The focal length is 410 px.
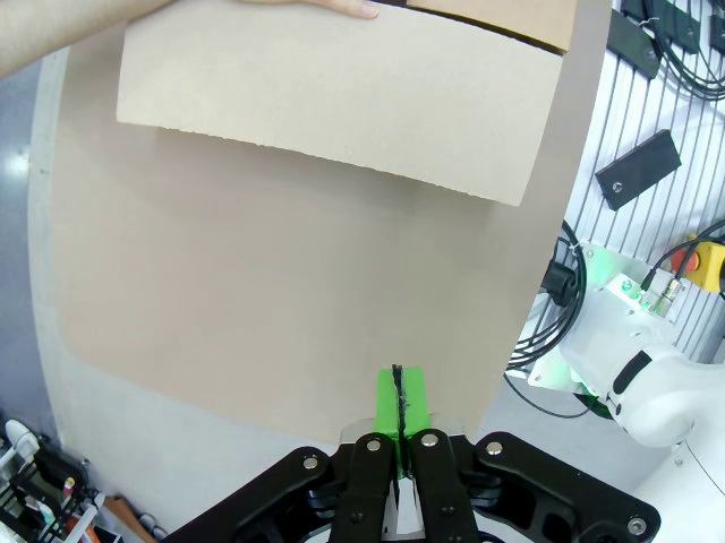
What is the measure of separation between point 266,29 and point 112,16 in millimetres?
119

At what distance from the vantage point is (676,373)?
0.328m

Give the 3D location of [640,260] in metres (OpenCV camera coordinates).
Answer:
(0.431, -0.022, 0.524)

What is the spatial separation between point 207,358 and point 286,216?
20.7 cm

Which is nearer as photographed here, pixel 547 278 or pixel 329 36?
pixel 329 36

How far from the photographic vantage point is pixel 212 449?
5.416 ft

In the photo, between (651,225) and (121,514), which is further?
(121,514)

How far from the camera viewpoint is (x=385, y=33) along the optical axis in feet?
0.805

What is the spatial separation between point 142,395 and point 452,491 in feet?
6.157

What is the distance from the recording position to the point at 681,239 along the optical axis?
0.513 m

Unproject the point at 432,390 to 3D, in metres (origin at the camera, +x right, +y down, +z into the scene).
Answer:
(0.086, 0.136, 0.464)

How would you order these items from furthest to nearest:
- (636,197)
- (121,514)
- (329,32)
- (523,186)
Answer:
(121,514)
(636,197)
(523,186)
(329,32)

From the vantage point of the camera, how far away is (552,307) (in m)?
0.547

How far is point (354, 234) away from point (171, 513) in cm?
229.6

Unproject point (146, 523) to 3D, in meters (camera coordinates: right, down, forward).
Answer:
(-1.305, 1.531, 1.957)

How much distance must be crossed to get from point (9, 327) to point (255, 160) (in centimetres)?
223.3

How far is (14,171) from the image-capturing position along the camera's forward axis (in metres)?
1.361

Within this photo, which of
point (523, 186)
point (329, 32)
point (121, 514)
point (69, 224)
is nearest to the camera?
point (329, 32)

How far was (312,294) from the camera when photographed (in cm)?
43.5

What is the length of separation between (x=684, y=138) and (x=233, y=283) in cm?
67.7

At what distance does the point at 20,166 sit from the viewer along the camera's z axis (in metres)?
1.353

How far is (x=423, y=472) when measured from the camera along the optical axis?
9.3 centimetres

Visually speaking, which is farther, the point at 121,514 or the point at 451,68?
the point at 121,514
